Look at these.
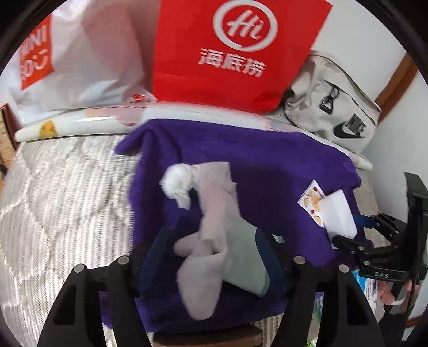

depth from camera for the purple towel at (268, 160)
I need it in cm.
approx. 21.9 centimeters
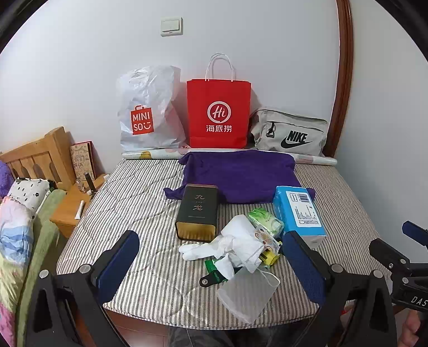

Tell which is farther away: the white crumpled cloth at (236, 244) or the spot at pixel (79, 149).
the spot at pixel (79, 149)
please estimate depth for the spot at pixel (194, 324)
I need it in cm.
approx. 20.0 centimeters
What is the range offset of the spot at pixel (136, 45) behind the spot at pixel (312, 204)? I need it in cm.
approx. 15.6 centimeters
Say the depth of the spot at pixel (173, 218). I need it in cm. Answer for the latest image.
approx. 39.5 centimeters
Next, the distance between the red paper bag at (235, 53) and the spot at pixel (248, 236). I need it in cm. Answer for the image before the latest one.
approx. 23.4 centimeters
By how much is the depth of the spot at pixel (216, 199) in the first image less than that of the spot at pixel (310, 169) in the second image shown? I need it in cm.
45.0 centimeters
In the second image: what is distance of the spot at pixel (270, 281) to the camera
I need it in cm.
approx. 26.6 centimeters
